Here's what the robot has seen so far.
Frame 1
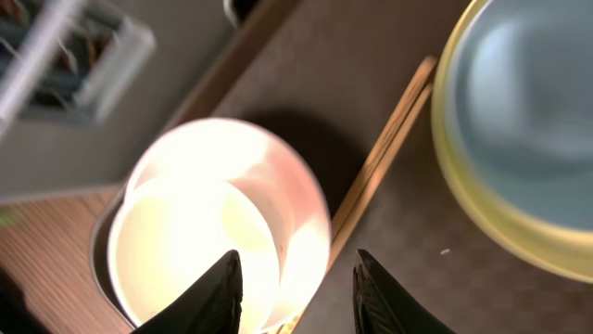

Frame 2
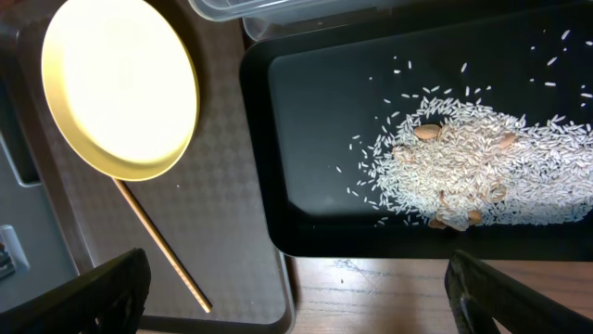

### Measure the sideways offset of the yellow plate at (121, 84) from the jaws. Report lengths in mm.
left by 182

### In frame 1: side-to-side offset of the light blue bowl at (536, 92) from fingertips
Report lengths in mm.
right by 137

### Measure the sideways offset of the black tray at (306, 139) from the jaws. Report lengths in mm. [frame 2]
right by 10

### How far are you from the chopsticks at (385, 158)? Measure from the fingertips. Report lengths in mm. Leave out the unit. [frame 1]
113

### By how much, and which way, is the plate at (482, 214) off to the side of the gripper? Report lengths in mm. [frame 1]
right by 108

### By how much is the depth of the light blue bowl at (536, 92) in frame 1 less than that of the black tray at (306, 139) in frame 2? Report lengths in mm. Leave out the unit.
112

